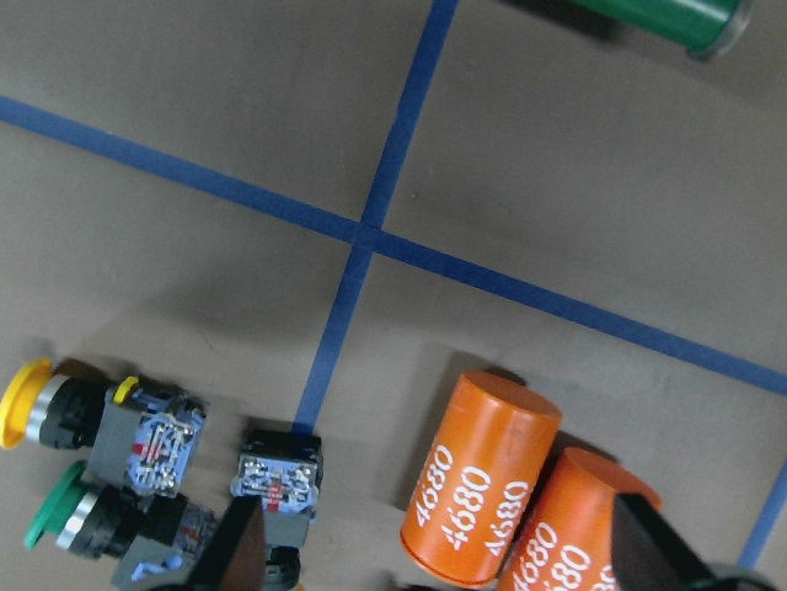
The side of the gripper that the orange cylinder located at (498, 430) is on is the right.
